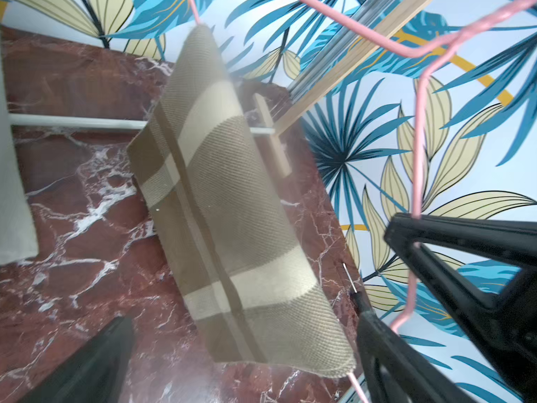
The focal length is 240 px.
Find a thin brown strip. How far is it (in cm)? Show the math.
Location: (233, 298)
Edge pixels: (156, 108), (259, 362)
Size in pixels = √((259 − 156)² + (362 − 108)²) = 274 px
Real size ≈ 27.0 cm
Depth = focal length × real size ÷ size in pixels = 240 × 27.0 ÷ 274 = 23.6 cm
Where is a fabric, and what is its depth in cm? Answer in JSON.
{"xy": [256, 303], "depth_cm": 21.3}
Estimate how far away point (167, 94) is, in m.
0.241
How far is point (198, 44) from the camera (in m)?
0.207
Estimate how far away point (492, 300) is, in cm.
12.9
